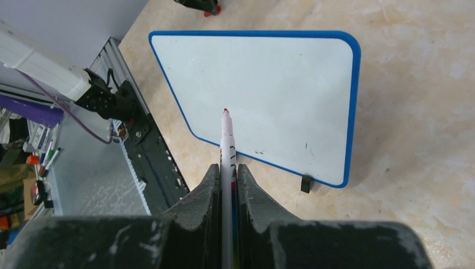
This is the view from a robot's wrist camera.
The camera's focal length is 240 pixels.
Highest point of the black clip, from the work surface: 3.0 cm
